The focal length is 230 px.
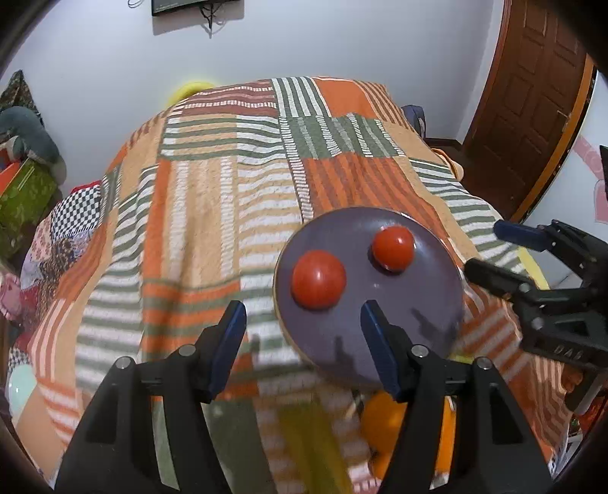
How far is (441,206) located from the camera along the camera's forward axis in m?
0.302

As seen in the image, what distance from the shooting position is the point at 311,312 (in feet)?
0.669

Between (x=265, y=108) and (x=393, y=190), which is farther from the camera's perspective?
(x=265, y=108)

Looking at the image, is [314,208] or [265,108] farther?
[265,108]

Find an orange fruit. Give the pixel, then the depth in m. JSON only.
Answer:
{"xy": [384, 418], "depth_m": 0.115}

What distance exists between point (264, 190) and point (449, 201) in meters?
0.280

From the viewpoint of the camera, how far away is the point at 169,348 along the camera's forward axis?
17.5cm

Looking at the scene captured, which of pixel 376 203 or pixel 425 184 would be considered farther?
pixel 425 184

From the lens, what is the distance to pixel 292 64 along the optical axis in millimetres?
925

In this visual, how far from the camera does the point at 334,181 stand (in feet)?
1.026

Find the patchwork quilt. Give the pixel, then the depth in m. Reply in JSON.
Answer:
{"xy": [213, 213], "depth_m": 0.278}

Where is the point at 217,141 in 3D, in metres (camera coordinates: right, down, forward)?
(-0.134, -0.159, 0.317)

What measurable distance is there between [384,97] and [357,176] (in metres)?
0.356

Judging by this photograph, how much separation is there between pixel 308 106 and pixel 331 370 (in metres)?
0.453

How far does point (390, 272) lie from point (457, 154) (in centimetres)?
214.8

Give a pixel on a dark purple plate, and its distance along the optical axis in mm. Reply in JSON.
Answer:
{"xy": [429, 296], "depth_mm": 216}

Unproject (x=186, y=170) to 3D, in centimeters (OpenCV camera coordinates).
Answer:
(-16.7, -10.5, 28.8)

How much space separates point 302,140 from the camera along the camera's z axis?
1.190ft

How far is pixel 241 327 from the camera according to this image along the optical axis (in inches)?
4.09

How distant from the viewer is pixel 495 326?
197 mm

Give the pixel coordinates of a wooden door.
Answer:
[532,95]
